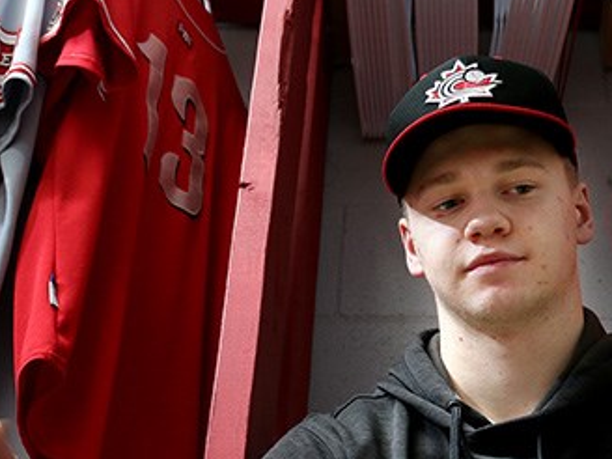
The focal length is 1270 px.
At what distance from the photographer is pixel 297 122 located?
163cm

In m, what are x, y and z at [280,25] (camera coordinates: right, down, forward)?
(-0.03, -0.24, 1.55)

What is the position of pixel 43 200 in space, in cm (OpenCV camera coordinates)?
(-28, -3, 142)

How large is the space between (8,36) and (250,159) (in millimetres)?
326

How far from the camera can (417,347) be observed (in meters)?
1.30

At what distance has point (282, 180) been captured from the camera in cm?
149

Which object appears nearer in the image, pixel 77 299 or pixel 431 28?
pixel 77 299

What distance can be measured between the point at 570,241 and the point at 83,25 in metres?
0.62

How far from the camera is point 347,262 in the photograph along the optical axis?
71.5 inches

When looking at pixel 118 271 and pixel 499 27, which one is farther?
pixel 499 27

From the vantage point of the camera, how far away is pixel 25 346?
1.29m

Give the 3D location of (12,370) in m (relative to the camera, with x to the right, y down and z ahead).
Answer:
(-0.31, 0.15, 1.38)

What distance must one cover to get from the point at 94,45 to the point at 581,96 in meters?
0.81

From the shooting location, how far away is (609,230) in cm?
182

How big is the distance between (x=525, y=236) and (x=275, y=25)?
49 centimetres

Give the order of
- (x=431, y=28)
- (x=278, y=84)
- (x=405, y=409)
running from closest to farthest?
1. (x=405, y=409)
2. (x=278, y=84)
3. (x=431, y=28)

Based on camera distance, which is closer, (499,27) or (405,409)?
(405,409)

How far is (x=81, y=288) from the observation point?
1347 millimetres

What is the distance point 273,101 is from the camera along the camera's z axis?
4.91 ft

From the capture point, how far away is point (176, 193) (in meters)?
1.58

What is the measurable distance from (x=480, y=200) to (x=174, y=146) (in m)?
0.49

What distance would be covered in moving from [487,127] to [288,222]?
324 mm

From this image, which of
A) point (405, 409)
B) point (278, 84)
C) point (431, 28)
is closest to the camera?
point (405, 409)
